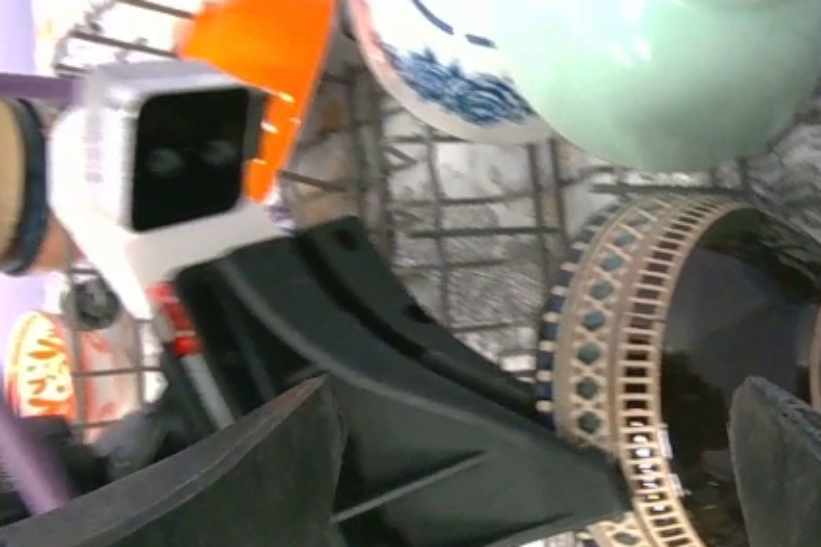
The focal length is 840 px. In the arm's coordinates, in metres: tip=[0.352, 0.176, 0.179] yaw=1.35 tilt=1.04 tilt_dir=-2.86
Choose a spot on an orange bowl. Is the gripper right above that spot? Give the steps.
Orange bowl: at (261, 33)
Going straight down, the gripper lands at: (683, 370)
Error right in the picture: about -0.240 m
Error up in the picture: about 0.132 m
Picture right, in the arm's axes = (cos(yaw), sin(yaw)) = (cos(1.35), sin(1.35)) = (0.219, 0.976)
Picture up, in the arm's axes = (-sin(yaw), cos(yaw)) = (-0.976, 0.219)
Move = error right * picture right + error up * picture up = -0.240 * (0.219, 0.976) + 0.132 * (-0.976, 0.219) = (-0.181, -0.205) m
New position = tip + move = (0.352, 0.176) + (-0.181, -0.205) = (0.171, -0.029) m
Distance to move = sqrt((-0.181)^2 + (-0.205)^2) = 0.273 m
Lined up (within 0.02 m)? 0.273 >= 0.02, so no
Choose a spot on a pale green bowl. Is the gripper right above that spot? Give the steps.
Pale green bowl: at (663, 0)
Going straight down, the gripper lands at: (683, 370)
Error right in the picture: about -0.020 m
Error up in the picture: about 0.094 m
Picture right, in the arm's axes = (cos(yaw), sin(yaw)) = (cos(1.35), sin(1.35)) = (0.219, 0.976)
Picture up, in the arm's axes = (-sin(yaw), cos(yaw)) = (-0.976, 0.219)
Move = error right * picture right + error up * picture up = -0.020 * (0.219, 0.976) + 0.094 * (-0.976, 0.219) = (-0.096, 0.001) m
New position = tip + move = (0.352, 0.176) + (-0.096, 0.001) = (0.256, 0.177) m
Distance to move = sqrt((-0.096)^2 + 0.001^2) = 0.096 m
Lined up (within 0.02 m)? 0.096 >= 0.02, so no
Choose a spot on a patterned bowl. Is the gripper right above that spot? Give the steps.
Patterned bowl: at (430, 54)
Going straight down, the gripper lands at: (683, 370)
Error right in the picture: about -0.117 m
Error up in the picture: about 0.099 m
Picture right, in the arm's axes = (cos(yaw), sin(yaw)) = (cos(1.35), sin(1.35)) = (0.219, 0.976)
Picture up, in the arm's axes = (-sin(yaw), cos(yaw)) = (-0.976, 0.219)
Move = error right * picture right + error up * picture up = -0.117 * (0.219, 0.976) + 0.099 * (-0.976, 0.219) = (-0.122, -0.093) m
New position = tip + move = (0.352, 0.176) + (-0.122, -0.093) = (0.230, 0.083) m
Distance to move = sqrt((-0.122)^2 + (-0.093)^2) = 0.153 m
Lined up (within 0.02 m)? 0.153 >= 0.02, so no
